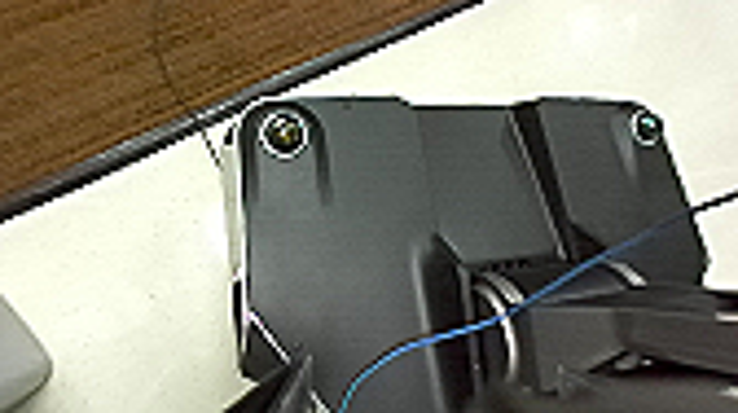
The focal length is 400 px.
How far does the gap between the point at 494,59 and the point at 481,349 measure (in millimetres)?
725

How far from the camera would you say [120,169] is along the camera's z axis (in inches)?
26.49

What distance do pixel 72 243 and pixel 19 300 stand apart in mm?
109

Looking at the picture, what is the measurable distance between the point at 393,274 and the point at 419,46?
1.961ft

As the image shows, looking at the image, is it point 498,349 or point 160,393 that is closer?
point 498,349

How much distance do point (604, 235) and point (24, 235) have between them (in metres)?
0.86

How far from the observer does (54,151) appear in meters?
0.65

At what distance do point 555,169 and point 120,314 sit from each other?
27.62 inches

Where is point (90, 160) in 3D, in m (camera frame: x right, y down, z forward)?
(-0.461, -0.077, 0.658)

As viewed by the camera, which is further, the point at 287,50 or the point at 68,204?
the point at 287,50

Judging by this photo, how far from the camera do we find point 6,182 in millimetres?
626

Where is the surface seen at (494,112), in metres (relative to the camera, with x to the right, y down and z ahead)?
(0.186, -0.141, 0.591)

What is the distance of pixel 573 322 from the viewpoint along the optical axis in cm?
34.1

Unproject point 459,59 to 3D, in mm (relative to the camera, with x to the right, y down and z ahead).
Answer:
(200, -327, 883)

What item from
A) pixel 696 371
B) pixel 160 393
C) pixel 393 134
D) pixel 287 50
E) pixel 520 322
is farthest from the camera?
pixel 287 50

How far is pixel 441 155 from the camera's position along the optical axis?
544 mm

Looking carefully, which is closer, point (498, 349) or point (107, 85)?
point (498, 349)

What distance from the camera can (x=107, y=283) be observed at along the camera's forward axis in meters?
0.64

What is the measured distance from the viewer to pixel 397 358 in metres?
0.42

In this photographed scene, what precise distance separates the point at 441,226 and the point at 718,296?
0.27 meters

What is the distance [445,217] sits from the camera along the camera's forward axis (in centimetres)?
51.5

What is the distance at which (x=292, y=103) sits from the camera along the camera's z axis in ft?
1.55

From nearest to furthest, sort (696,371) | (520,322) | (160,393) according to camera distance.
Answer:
(696,371)
(520,322)
(160,393)
